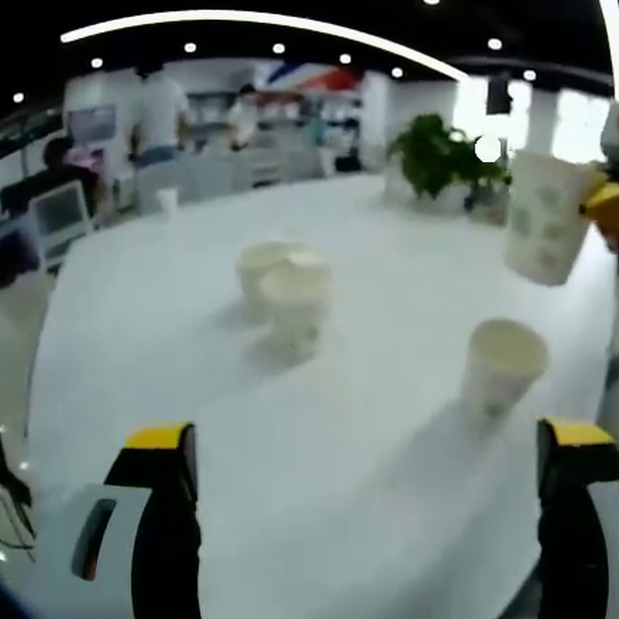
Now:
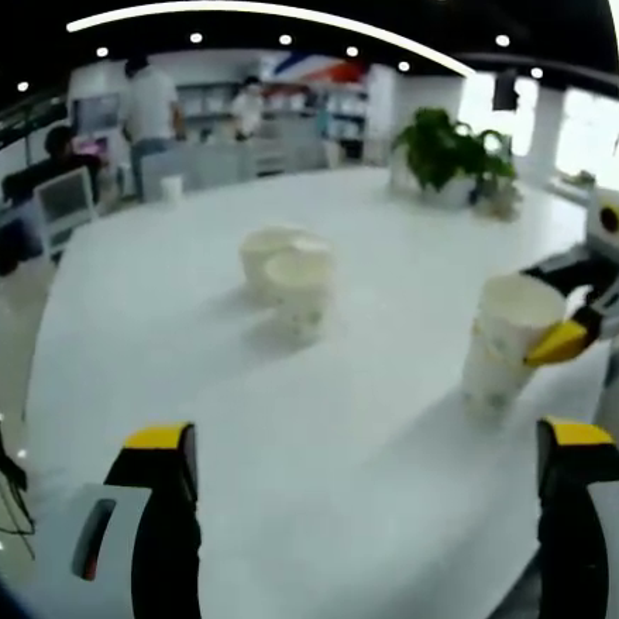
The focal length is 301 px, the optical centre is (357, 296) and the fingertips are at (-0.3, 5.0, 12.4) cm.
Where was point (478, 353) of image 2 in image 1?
[476, 363]
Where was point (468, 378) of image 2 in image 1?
[467, 389]
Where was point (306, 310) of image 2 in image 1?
[303, 326]
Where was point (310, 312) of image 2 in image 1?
[307, 328]
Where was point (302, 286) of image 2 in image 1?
[298, 302]
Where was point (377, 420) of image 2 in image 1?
[376, 434]
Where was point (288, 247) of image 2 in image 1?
[283, 262]
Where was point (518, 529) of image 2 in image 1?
[519, 535]
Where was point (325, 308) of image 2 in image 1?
[321, 323]
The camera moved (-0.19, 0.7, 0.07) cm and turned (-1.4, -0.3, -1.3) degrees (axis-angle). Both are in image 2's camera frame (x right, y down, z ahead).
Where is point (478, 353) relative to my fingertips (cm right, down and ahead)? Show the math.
Same point in image 1: (476, 363)
Lens distortion: small
Corrected for the turn = (476, 363) rotated by (1.4, 0.3, 1.3) degrees = (476, 358)
Parallax in y = 358 - 353 = 5 px, too small to triangulate
Depth ≈ 22.5 cm
Right of the camera ≈ 9.7 cm
Down from the camera ≈ 4.5 cm
Offset = (right, down, depth) - fingertips = (9.7, 4.5, 22.5) - (-0.3, 5.0, 12.4) = (10.0, -0.5, 10.1) cm
Between the fingers? no
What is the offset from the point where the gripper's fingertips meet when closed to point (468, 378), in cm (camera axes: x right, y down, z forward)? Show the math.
Same point in image 1: (467, 389)
Lens distortion: small
Corrected for the turn = (467, 389) rotated by (1.4, 0.3, 1.3) degrees = (466, 384)
Parallax in y = 384 - 378 = 6 px, too small to triangulate
Depth ≈ 24.9 cm
Right of the camera ≈ 10.0 cm
Down from the camera ≈ 7.3 cm
Offset = (right, down, depth) - fingertips = (10.0, 7.3, 24.9) - (-0.3, 5.0, 12.4) = (10.3, 2.3, 12.5) cm
Between the fingers? no
